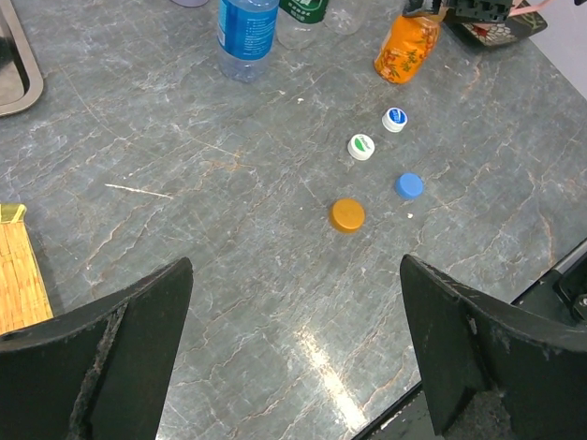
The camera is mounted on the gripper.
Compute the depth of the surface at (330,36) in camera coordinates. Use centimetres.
approx. 53.7 centimetres
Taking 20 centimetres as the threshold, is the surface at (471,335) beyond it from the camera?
no
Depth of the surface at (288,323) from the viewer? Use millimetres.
approx. 361 millimetres
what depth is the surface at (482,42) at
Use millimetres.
approx. 584 millimetres
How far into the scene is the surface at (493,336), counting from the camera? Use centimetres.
approx. 7.9 centimetres
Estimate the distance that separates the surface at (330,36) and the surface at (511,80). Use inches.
approx. 12.5 inches
